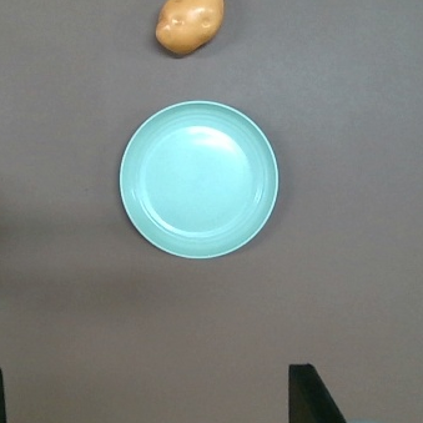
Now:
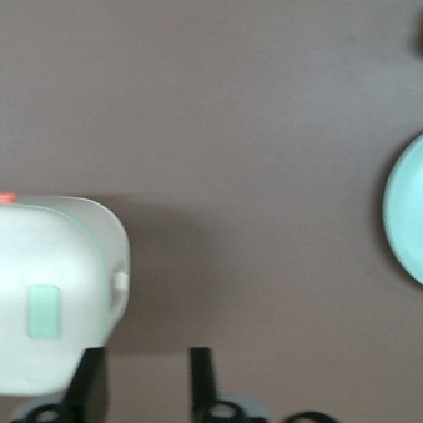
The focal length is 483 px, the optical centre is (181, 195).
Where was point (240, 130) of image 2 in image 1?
[8, 108]
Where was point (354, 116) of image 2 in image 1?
[102, 100]
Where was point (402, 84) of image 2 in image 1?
[141, 74]
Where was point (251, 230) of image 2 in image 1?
[18, 193]
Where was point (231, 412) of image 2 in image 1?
on the gripper
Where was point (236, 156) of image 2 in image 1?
[5, 130]
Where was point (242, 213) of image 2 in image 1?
[11, 179]
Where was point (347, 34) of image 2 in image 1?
[96, 30]
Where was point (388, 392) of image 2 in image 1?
[132, 332]
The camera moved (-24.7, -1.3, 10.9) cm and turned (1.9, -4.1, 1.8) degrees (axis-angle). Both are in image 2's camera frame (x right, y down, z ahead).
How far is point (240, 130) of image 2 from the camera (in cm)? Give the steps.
Same point in image 1: (8, 108)
Lens distortion: small
With the camera's turn undone = (8, 108) rotated by (-1.9, 4.1, -1.8) degrees = (45, 131)
Disparity in x = 45 - 240 = -195 px
Pixels from centre = 45 - 181 = -136 px
Depth = (focal length * move right - pixels from centre * move ahead) / disparity = (483 * (-24.7) - (-136) * 10.9) / (-195) = (-11930.1 - (-1482.4)) / (-195) = -10447.7 / (-195) = 53.6 cm
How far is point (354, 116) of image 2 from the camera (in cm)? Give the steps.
Same point in image 1: (102, 100)
Lens distortion: small
With the camera's turn undone = (102, 100) rotated by (-1.9, 4.1, -1.8) degrees = (135, 119)
Disparity in x = 135 - 354 = -219 px
Pixels from centre = 135 - 181 = -46 px
Depth = (focal length * move right - pixels from centre * move ahead) / disparity = (483 * (-24.7) - (-46) * 10.9) / (-219) = (-11930.1 - (-501.4)) / (-219) = -11428.7 / (-219) = 52.2 cm
